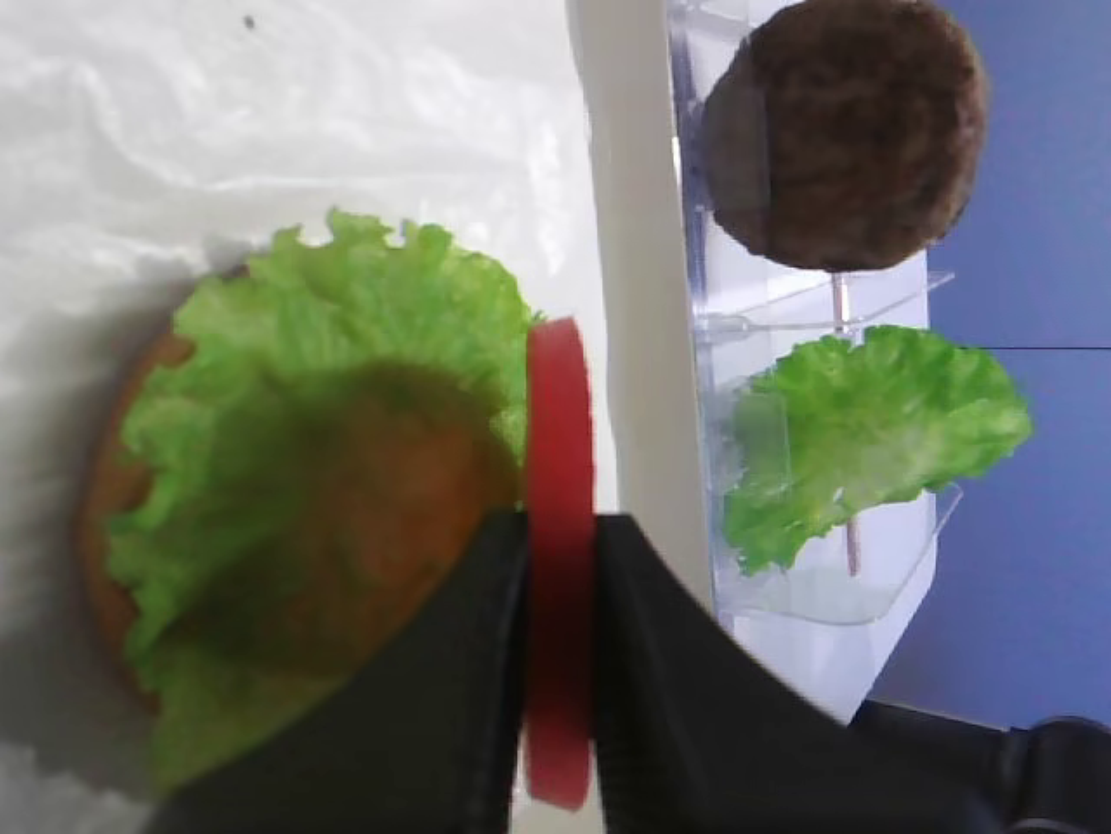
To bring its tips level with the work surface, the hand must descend 6.9 cm.
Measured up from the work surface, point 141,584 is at 2.2 cm.
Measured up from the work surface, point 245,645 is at 1.8 cm.
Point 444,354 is 1.8 cm above the work surface.
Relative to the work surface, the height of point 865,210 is 5.6 cm.
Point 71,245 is 0.0 cm above the work surface.
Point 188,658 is 2.1 cm above the work surface.
